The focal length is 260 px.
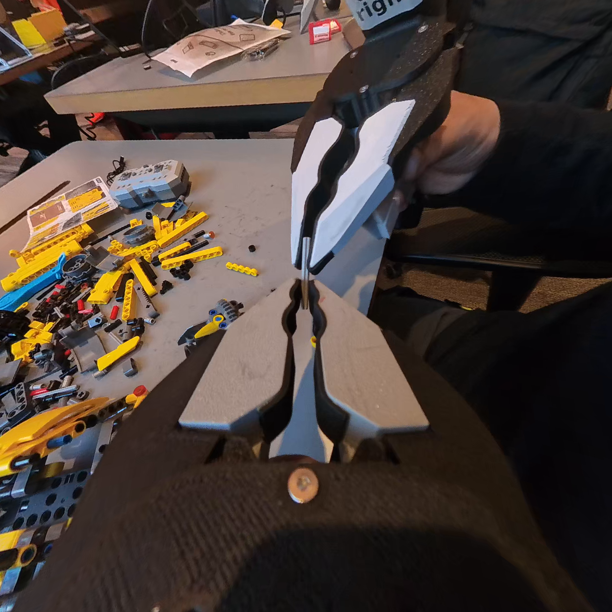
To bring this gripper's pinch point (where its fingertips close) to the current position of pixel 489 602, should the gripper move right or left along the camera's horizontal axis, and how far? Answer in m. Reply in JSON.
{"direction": "right", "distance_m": 0.027}

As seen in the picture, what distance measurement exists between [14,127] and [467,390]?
103.49 inches

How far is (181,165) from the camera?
377 millimetres

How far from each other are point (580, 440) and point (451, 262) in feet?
0.694

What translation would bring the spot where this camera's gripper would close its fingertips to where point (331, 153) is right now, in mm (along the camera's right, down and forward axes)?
(15, -76, 1)

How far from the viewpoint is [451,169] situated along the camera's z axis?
0.666 feet

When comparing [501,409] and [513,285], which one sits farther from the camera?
[513,285]

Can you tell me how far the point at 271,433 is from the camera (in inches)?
2.91

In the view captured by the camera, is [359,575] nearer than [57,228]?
Yes

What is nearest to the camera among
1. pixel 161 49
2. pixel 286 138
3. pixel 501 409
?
pixel 501 409

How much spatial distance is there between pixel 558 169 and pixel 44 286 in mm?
536

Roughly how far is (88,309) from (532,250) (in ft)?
1.568

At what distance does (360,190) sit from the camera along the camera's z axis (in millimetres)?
130

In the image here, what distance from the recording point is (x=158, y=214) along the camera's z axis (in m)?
0.348

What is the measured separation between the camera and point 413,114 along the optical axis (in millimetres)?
129

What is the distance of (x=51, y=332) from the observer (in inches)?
10.28

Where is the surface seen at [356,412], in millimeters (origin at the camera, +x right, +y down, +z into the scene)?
(13, 28, 67)

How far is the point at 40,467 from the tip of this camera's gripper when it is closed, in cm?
20.1

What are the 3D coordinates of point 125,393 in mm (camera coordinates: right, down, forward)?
(-152, 74, 216)

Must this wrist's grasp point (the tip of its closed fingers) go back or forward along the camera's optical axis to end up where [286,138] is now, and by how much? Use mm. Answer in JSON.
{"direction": "forward", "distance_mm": 317}

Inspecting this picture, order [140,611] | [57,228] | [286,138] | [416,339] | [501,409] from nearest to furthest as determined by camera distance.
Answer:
1. [140,611]
2. [501,409]
3. [416,339]
4. [57,228]
5. [286,138]

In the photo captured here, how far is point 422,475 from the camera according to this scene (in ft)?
0.168

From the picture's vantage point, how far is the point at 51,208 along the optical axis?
426mm

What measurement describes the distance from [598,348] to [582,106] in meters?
0.735

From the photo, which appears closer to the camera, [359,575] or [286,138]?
[359,575]

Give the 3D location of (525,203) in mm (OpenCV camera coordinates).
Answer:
(196, -92, 229)

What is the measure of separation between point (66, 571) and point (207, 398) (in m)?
0.036
